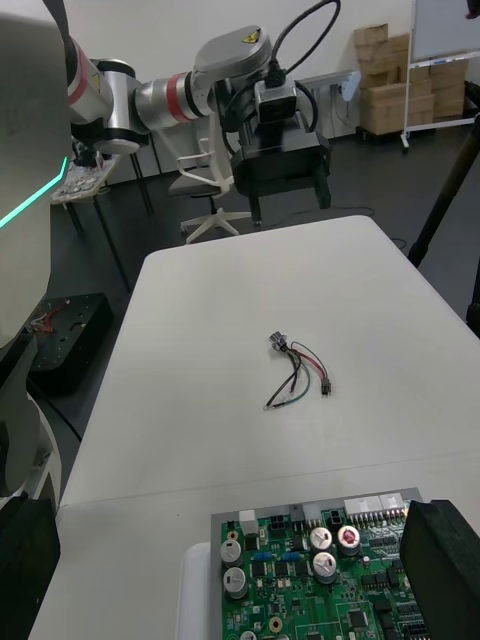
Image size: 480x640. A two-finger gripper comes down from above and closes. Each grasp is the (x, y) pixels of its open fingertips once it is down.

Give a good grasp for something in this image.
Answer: [[319, 519], [327, 601]]

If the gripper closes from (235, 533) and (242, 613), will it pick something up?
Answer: No

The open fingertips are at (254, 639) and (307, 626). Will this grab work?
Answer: No

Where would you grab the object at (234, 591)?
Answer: [[212, 574], [259, 566]]

